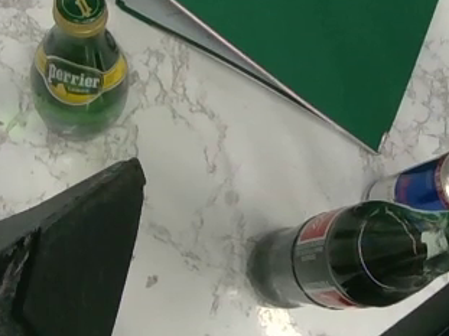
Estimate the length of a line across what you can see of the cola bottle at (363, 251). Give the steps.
Real size ≈ 5.8 cm
Edge pixels: (361, 202), (366, 306)
Apparent size = √((366 - 361)² + (306 - 202)²) = 104 px
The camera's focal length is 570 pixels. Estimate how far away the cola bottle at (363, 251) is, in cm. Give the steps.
Distance = focal length × real size / apparent size = 570 × 5.8 / 104 = 31.8 cm
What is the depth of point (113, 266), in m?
0.126
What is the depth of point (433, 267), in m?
0.286
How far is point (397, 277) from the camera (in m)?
0.297
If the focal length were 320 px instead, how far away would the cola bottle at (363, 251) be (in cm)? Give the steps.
Distance = focal length × real size / apparent size = 320 × 5.8 / 104 = 17.8 cm
